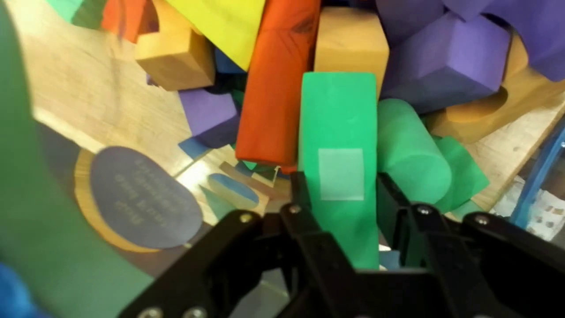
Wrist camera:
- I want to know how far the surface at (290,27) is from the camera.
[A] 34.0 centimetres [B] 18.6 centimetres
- B
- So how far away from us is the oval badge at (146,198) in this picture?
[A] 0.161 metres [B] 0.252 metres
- A
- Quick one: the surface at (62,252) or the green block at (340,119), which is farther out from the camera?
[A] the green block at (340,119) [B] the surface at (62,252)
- A
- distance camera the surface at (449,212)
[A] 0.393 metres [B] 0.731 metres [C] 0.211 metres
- C
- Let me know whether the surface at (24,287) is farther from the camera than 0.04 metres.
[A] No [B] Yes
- B
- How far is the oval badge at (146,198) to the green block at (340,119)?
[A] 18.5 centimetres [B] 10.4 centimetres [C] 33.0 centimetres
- B
